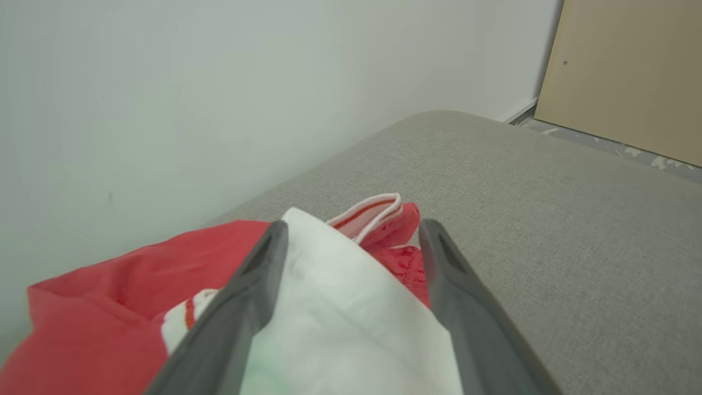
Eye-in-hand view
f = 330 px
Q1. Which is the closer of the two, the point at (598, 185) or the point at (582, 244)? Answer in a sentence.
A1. The point at (582, 244) is nearer the lens.

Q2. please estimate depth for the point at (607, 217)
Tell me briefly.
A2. Roughly 304 mm from the viewpoint.

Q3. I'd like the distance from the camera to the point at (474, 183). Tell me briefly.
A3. 346 mm.

